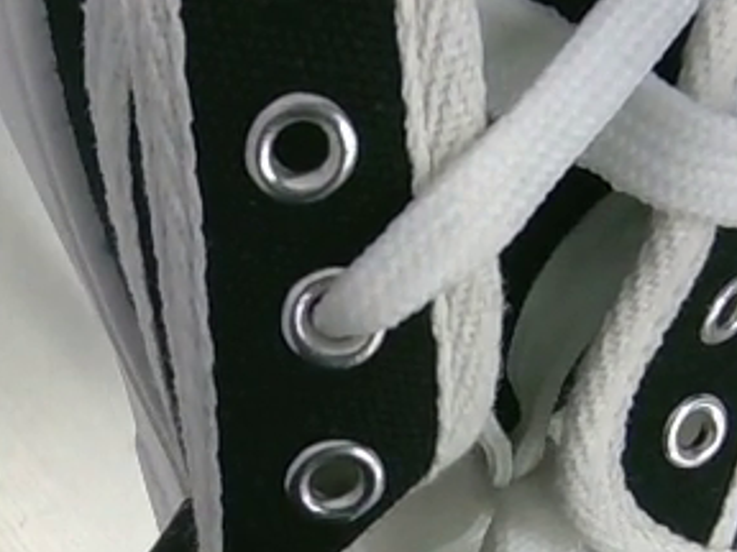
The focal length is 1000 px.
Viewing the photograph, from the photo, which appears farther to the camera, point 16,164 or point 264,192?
point 16,164

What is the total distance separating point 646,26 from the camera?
0.290 feet

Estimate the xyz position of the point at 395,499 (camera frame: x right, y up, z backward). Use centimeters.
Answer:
(0.2, -2.1, -9.5)

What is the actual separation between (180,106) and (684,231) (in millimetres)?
51

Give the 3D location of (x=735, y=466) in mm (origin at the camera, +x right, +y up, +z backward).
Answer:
(41, -22, -118)

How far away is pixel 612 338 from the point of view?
0.11m

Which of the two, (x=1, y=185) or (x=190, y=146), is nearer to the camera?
(x=190, y=146)

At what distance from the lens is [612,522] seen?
0.11m

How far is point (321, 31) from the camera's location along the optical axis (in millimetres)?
81

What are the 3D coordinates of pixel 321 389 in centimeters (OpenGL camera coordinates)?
(-0.4, -1.0, -9.0)

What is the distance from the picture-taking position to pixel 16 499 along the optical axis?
0.989ft

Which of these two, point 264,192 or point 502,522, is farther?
point 502,522

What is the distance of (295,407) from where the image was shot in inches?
3.55

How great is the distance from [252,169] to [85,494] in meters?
0.26

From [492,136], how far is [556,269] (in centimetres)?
3.1

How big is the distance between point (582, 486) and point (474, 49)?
50 millimetres

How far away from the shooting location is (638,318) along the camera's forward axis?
0.10 meters

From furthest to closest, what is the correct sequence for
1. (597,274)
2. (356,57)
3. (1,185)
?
1. (1,185)
2. (597,274)
3. (356,57)

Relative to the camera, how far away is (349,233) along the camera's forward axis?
0.09m

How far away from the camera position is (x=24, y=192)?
0.30 meters

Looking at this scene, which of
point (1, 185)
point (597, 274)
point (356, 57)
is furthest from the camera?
point (1, 185)

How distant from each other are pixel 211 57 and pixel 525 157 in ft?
0.09

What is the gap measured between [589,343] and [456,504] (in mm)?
27
